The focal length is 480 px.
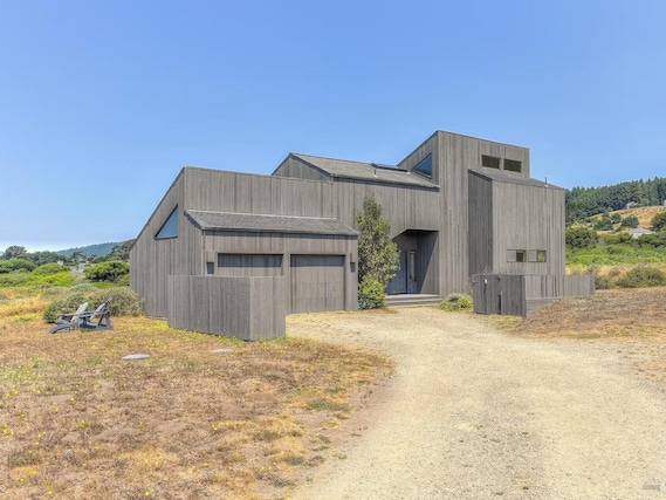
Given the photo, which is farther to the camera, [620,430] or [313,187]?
[313,187]

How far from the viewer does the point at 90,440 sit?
5.16 metres

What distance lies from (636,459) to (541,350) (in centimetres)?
619

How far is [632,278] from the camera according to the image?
92.4 ft

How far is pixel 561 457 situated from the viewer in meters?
4.83

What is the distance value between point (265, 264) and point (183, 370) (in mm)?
10164

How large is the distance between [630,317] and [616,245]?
6126 cm

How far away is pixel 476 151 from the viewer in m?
25.7

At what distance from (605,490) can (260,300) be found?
882 centimetres

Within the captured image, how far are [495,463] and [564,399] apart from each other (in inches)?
106

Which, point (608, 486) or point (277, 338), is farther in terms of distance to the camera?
point (277, 338)

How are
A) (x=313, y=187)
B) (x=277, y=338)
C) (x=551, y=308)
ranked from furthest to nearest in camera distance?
(x=313, y=187) > (x=551, y=308) > (x=277, y=338)

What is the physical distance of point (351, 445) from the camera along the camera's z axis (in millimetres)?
5215

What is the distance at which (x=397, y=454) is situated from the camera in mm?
4931

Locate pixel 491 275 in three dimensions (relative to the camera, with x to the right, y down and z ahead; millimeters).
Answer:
(5980, 975, 18226)

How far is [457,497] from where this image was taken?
403 centimetres

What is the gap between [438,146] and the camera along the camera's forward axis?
24.2 m

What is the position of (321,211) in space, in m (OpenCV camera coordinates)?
(-0.53, -1.72, 21.23)

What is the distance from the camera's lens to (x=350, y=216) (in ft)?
71.9

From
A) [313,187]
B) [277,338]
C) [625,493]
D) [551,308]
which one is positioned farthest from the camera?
[313,187]

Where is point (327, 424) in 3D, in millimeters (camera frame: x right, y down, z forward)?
(-74, 2147, 5864)

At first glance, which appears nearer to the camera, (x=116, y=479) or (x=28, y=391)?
(x=116, y=479)

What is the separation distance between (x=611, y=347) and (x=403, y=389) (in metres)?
6.03
